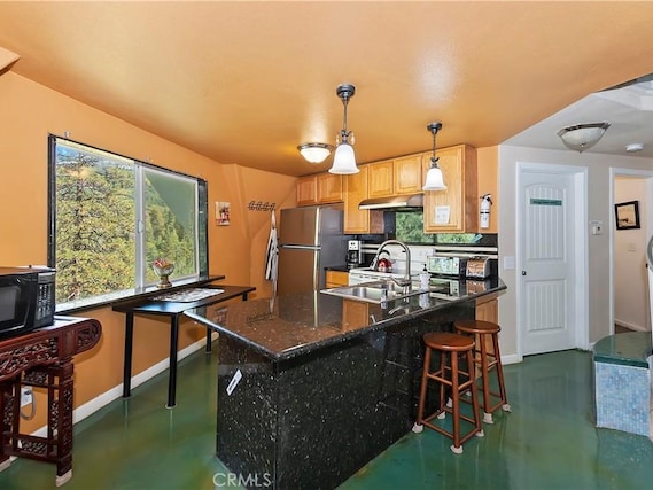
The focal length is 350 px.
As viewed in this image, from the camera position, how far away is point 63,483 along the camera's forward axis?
1.91 metres

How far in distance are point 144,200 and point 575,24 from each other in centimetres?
339

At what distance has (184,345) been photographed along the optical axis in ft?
12.7

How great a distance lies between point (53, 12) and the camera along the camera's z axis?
4.83ft

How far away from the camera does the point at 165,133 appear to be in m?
3.29

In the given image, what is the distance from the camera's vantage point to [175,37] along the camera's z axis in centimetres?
164

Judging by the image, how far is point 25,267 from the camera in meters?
1.89

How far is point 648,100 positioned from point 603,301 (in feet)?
7.45

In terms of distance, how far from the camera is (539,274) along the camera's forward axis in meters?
3.74

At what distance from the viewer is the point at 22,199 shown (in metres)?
2.14

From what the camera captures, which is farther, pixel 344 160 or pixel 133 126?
pixel 133 126

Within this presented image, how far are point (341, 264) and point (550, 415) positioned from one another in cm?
283

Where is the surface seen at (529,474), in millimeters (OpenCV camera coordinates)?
(1166, 1315, 1976)

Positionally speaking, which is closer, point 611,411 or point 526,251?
point 611,411

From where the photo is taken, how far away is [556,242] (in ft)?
12.5

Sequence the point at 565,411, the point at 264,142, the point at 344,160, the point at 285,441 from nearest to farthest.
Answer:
the point at 285,441, the point at 344,160, the point at 565,411, the point at 264,142

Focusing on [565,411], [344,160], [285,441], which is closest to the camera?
[285,441]

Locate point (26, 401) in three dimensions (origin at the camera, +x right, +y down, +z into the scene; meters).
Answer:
(-1.85, 0.97, 2.18)

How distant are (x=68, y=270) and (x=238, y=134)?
175 cm

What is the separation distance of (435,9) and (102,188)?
274cm

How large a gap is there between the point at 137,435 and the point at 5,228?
1.54 m

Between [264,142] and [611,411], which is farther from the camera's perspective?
[264,142]

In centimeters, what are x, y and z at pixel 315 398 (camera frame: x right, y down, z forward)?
(-6, 78, 176)
